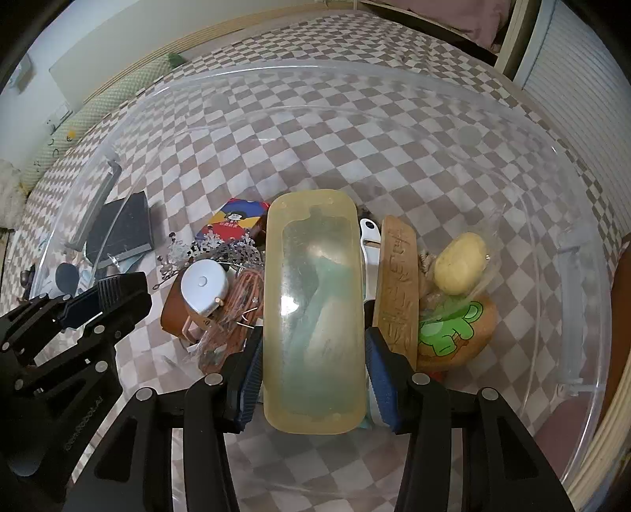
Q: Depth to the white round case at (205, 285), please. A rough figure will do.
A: 228 mm.
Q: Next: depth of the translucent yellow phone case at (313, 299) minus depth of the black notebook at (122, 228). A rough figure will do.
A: -186 mm.
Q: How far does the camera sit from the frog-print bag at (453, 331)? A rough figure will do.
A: 176 mm.
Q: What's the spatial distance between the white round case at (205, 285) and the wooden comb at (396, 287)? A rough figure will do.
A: 184 mm.
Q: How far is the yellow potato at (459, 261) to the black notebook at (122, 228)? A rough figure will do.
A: 446 mm.
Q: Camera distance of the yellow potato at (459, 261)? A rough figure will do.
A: 173 mm.
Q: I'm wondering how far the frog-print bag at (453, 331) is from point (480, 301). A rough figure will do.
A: 38 mm.
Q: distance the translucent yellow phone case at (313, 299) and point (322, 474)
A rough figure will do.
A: 237 mm.
